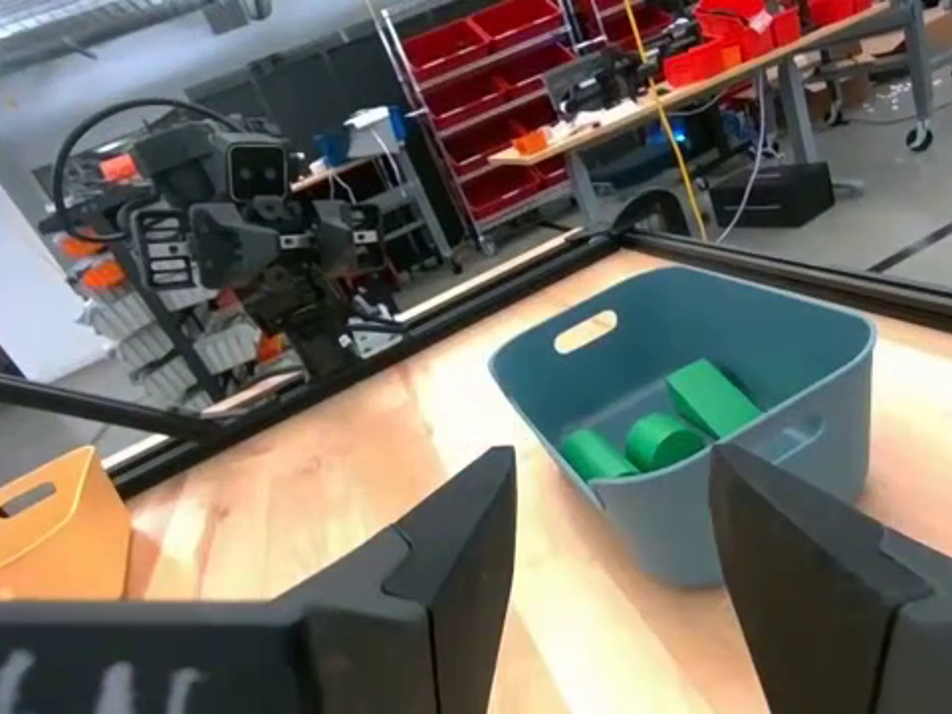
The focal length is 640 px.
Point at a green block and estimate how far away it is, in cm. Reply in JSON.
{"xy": [711, 403], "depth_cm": 37.4}
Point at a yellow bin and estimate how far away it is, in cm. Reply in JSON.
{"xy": [40, 552], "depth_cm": 40.9}
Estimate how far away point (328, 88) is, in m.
4.120
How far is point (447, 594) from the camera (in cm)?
6.0
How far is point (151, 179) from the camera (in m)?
0.501
